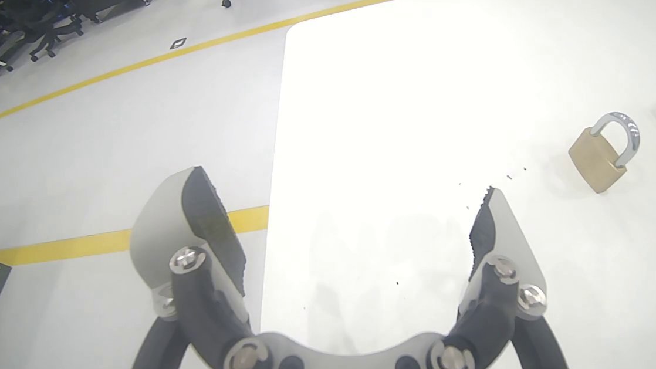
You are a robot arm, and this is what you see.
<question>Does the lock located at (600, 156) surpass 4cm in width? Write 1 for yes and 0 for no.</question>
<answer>1</answer>
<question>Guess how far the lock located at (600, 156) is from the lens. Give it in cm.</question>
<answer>21.4cm.</answer>
